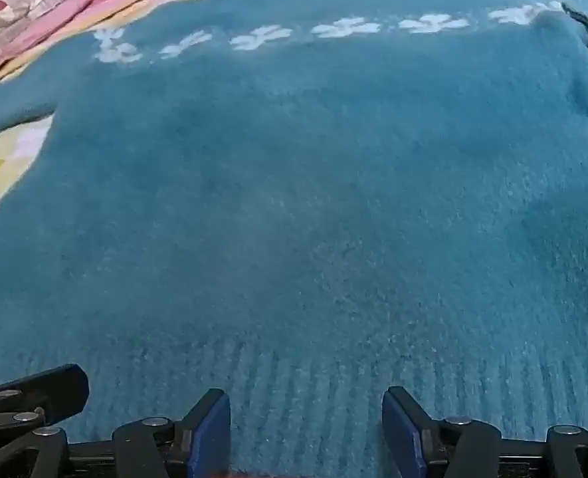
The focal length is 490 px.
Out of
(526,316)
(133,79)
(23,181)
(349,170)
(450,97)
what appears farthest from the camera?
(133,79)

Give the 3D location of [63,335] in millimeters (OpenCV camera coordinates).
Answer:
(-115, 46, 226)

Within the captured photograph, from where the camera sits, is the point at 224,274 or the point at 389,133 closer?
the point at 224,274

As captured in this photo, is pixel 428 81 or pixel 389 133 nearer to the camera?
pixel 389 133

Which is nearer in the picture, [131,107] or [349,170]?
[349,170]

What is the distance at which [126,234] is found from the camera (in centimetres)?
26.3

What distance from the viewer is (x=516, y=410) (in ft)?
0.50

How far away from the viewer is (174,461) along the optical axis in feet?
0.27

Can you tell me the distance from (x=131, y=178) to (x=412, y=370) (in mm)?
211

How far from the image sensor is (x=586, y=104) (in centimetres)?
25.2

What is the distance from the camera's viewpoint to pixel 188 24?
455 mm

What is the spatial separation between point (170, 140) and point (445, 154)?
0.577ft

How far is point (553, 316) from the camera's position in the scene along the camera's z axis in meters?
0.17

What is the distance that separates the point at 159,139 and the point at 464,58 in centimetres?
21.4

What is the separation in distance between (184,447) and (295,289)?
12.6cm

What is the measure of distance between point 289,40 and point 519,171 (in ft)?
0.75

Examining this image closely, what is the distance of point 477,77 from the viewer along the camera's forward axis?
0.964 feet

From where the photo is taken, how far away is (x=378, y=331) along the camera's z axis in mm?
187

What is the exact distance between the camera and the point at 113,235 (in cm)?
26.5

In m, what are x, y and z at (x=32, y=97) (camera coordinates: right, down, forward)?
(-0.263, -0.147, 0.439)

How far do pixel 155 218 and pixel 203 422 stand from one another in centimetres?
18.3

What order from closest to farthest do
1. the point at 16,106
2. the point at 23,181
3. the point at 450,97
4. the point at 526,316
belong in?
the point at 526,316 < the point at 450,97 < the point at 23,181 < the point at 16,106

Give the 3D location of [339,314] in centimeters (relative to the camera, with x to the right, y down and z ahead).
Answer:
(1.8, 3.0, 19.7)
